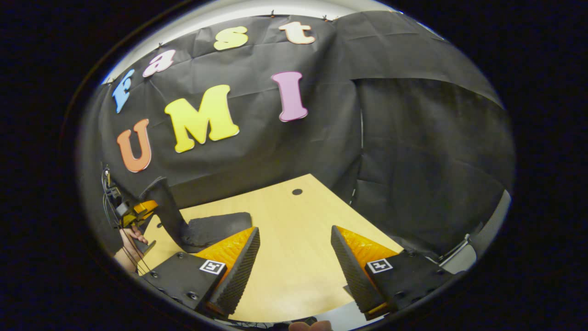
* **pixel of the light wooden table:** (294, 257)
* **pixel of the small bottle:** no small bottle in view
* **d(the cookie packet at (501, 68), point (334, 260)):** cookie packet not found
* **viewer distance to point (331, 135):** 79.4 centimetres
